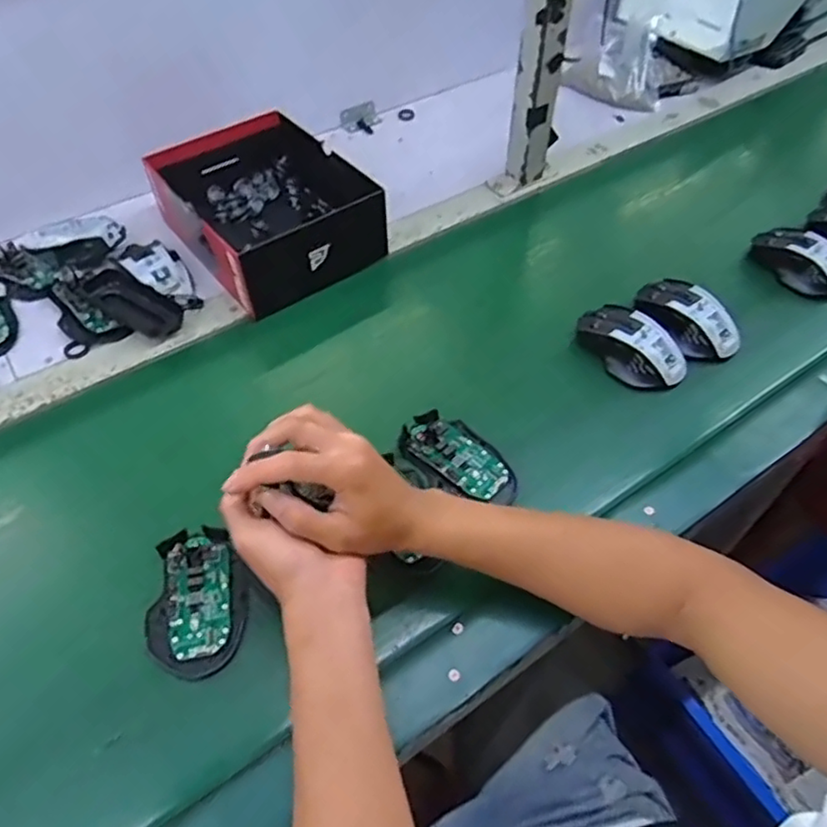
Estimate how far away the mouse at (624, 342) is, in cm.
65.9
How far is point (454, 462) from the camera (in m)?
0.58
